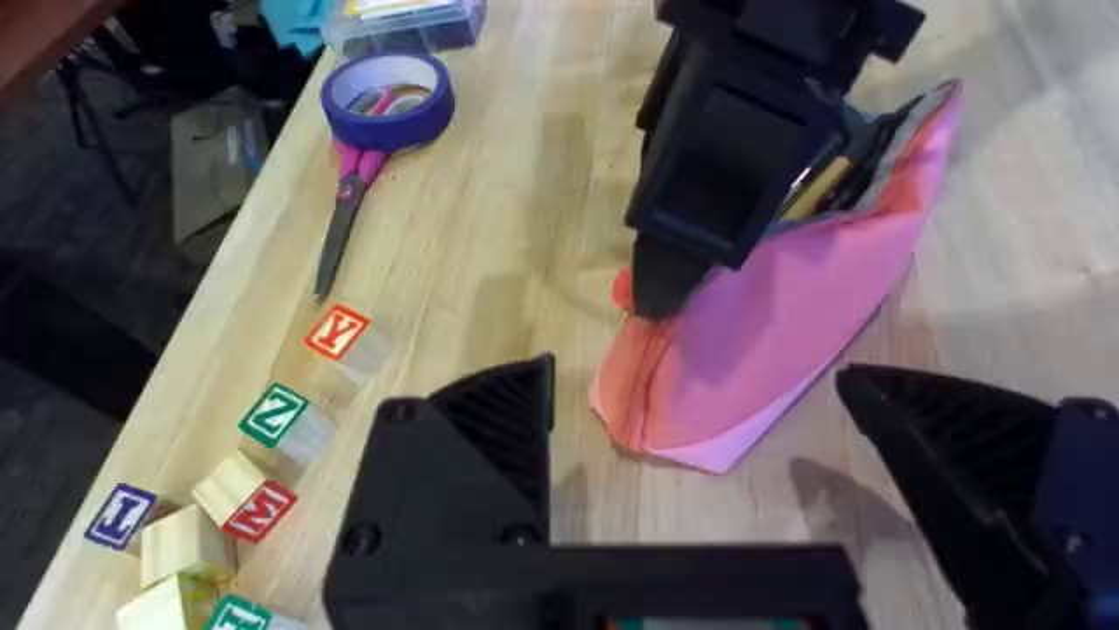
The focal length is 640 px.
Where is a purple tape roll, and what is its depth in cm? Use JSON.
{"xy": [389, 98], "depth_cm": 51.1}
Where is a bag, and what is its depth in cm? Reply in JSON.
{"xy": [787, 333], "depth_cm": 27.2}
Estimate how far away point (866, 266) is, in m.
0.269
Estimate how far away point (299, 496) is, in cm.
33.7
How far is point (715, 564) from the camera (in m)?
0.107
